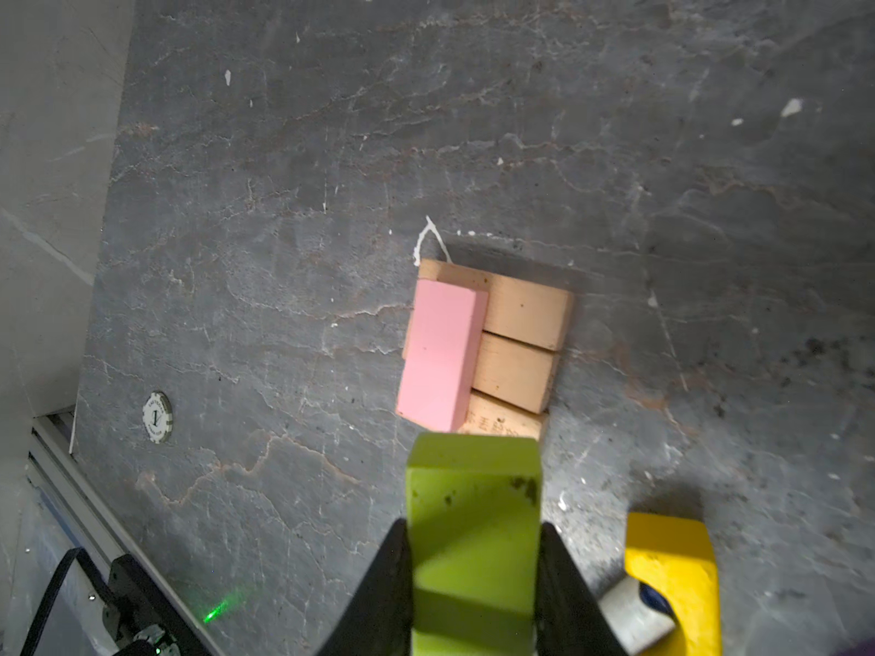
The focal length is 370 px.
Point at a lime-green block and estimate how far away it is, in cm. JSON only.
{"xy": [475, 476], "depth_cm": 7.7}
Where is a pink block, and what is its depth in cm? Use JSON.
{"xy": [446, 322], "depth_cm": 15.9}
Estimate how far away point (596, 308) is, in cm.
16.1
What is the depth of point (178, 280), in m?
0.295
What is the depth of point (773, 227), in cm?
13.4
